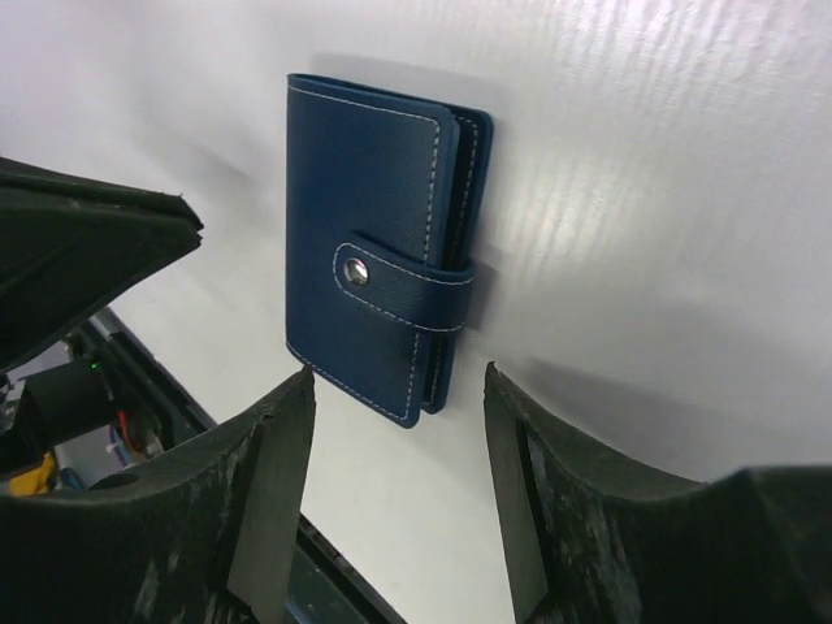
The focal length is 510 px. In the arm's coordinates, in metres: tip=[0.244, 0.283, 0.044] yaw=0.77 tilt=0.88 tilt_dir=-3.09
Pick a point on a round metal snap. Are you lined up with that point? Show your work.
Round metal snap: at (354, 271)
Where the gripper would land if it went straight down: (440, 361)
Offset right in the image ≈ -0.027 m
Offset up in the image ≈ 0.027 m
Image right, in the arm's axes = (cos(yaw), sin(yaw)) = (cos(0.77), sin(0.77)) = (0.718, 0.696)
Image up, in the arm's axes = (-sin(yaw), cos(yaw)) = (-0.696, 0.718)
Move = offset right * image right + offset up * image up = -0.027 * (0.718, 0.696) + 0.027 * (-0.696, 0.718) = (-0.038, 0.001) m
Goal = tip + move = (0.244, 0.283) + (-0.038, 0.001) = (0.206, 0.284) m
Distance to move = sqrt((-0.038)^2 + 0.001^2) = 0.038 m
Lined up (within 0.02 m)? 0.038 >= 0.02, so no
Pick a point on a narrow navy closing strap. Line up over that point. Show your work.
Narrow navy closing strap: at (403, 282)
Where the gripper would land if it went straight down: (440, 361)
Offset right in the image ≈ -0.006 m
Offset up in the image ≈ 0.027 m
Image right, in the arm's axes = (cos(yaw), sin(yaw)) = (cos(0.77), sin(0.77)) = (0.718, 0.696)
Image up, in the arm's axes = (-sin(yaw), cos(yaw)) = (-0.696, 0.718)
Move = offset right * image right + offset up * image up = -0.006 * (0.718, 0.696) + 0.027 * (-0.696, 0.718) = (-0.023, 0.015) m
Goal = tip + move = (0.244, 0.283) + (-0.023, 0.015) = (0.221, 0.298) m
Distance to move = sqrt((-0.023)^2 + 0.015^2) = 0.027 m
Lined up before the move (within 0.02 m)? 0.027 >= 0.02, so no
